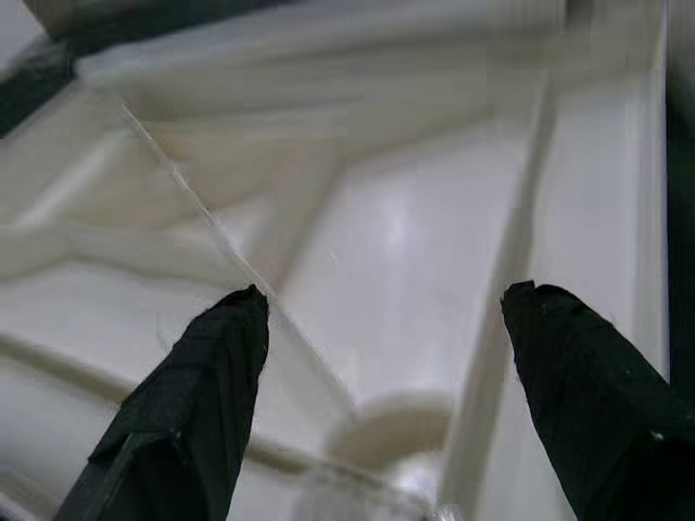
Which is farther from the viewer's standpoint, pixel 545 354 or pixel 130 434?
pixel 545 354

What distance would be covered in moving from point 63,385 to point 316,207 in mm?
148

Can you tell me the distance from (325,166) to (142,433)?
222mm

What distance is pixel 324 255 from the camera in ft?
0.749

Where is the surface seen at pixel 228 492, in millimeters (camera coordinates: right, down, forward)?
(-21, 41, 78)

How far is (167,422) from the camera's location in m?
0.061

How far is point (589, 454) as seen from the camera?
0.229 feet

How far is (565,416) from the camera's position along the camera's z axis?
0.076m

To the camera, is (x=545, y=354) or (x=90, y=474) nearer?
(x=90, y=474)

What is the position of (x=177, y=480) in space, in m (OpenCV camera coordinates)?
(-0.024, 0.031, 0.063)

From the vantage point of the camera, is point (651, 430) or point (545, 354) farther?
point (545, 354)

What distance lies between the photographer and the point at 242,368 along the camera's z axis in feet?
0.282

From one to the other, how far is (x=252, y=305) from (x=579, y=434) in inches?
2.55

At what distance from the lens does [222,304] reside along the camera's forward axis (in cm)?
9.9

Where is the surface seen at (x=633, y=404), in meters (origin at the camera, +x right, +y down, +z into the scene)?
(0.040, 0.020, 0.061)

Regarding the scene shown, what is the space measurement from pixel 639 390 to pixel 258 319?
2.75 inches

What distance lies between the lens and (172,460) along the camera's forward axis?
2.40 inches

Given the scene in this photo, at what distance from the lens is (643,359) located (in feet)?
0.223

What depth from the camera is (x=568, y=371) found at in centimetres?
7.6

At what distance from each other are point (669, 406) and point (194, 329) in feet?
0.244
